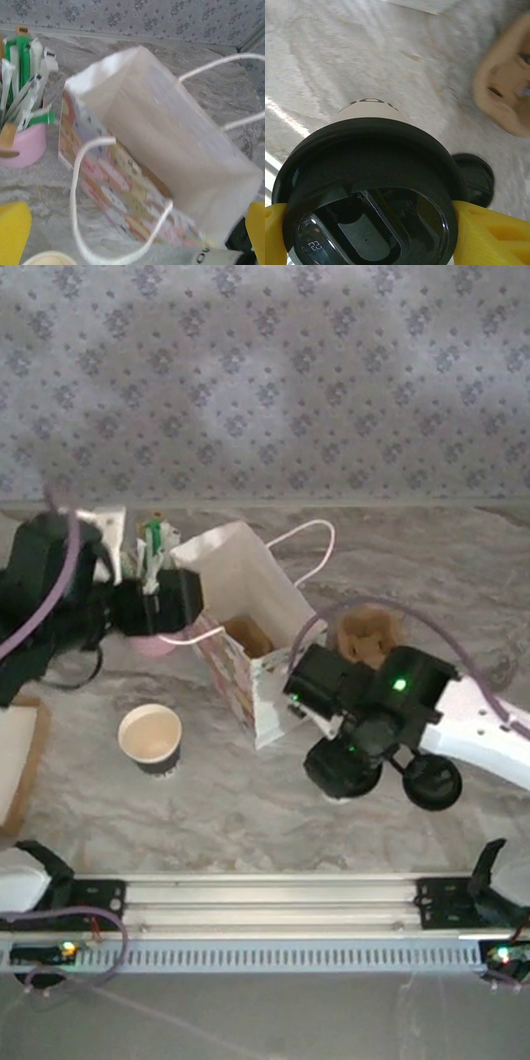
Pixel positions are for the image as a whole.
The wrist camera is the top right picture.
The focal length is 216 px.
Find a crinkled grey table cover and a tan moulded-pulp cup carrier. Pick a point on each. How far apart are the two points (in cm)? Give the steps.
Crinkled grey table cover: pixel (328, 61), depth ≈ 23.6 cm
Tan moulded-pulp cup carrier: pixel (512, 83), depth ≈ 23.7 cm
Offset across the image ≈ 20.5 cm
Depth offset = 23.7 - 23.6 = 0.1 cm
Total distance = √(offset across the image² + depth offset²) = √(20.5² + 0.1²) = 20.5 cm
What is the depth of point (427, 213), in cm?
7.8
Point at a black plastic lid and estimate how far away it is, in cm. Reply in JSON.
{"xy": [369, 205], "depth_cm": 7.7}
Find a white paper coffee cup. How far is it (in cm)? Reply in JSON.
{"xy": [366, 108], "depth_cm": 13.0}
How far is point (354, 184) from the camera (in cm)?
6.8
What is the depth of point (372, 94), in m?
0.25
